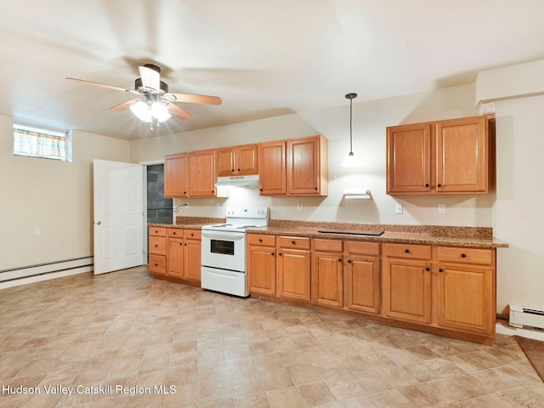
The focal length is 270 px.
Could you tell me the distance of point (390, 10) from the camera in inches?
73.3

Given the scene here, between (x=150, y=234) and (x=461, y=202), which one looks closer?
(x=461, y=202)

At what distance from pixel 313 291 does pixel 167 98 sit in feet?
8.64

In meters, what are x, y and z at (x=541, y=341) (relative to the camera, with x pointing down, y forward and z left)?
(1.25, 2.46, -2.45)

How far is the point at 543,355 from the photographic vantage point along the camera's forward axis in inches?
87.8

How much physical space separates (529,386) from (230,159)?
386 cm

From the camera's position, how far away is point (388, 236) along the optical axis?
112 inches

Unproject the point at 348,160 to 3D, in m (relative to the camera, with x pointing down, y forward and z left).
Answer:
(-0.52, 3.21, -0.91)

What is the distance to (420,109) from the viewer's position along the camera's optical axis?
10.5 ft

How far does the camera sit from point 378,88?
10.2 feet

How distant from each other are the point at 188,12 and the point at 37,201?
172 inches

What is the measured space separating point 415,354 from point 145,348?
234 cm

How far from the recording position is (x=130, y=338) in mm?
2562

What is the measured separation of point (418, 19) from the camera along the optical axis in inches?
77.4

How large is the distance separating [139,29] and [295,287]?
9.66 feet

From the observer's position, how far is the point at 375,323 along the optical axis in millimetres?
2879

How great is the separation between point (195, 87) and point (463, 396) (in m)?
3.63

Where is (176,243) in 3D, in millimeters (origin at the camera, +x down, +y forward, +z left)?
(633, 4316, 1531)

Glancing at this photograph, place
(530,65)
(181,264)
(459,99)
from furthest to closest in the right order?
(181,264) > (459,99) > (530,65)

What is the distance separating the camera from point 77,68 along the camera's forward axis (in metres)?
2.62

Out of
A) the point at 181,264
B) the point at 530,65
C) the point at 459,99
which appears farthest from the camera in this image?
the point at 181,264

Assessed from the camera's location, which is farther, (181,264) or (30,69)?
(181,264)
